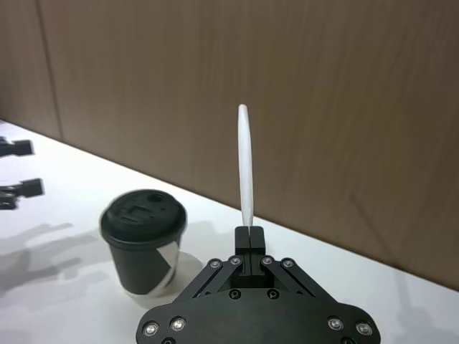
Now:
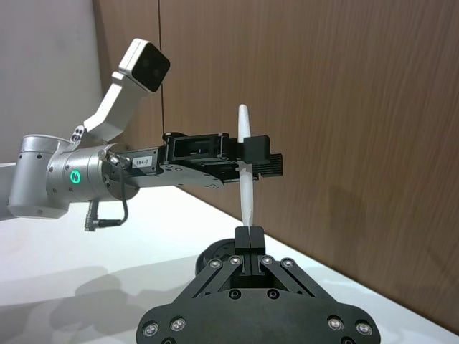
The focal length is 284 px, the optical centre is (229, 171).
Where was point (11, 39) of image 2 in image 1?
out of view
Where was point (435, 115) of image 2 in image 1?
[331, 52]
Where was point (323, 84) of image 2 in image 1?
[228, 22]
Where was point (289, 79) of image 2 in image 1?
[192, 15]
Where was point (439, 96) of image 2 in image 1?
[335, 33]
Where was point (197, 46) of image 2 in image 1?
out of view
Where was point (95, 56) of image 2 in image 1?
out of view
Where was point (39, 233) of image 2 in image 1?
out of view
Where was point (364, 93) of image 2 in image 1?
[268, 31]
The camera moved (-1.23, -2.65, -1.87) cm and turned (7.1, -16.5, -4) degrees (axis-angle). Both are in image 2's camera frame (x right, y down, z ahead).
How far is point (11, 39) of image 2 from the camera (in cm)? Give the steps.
Match in image 1: out of view, so can't triangulate
Depth ≈ 75.9 cm
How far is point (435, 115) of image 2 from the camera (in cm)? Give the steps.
Match in image 1: (331, 52)
Lens distortion: small
With the camera's turn undone = (331, 52) rotated by (-7.1, 16.5, 4) degrees = (438, 87)
Shift in y = 87 - 115 = -28 px
Pixels from centre = 87 - 171 = -84 px
Depth = (focal length × move down - pixels from centre × move ahead) / shift = (284 × (-2.65) - (-84) × (-1.87)) / (-28) = (-752.6 - 157.08) / (-28) = -909.68 / (-28) = 32.5 cm
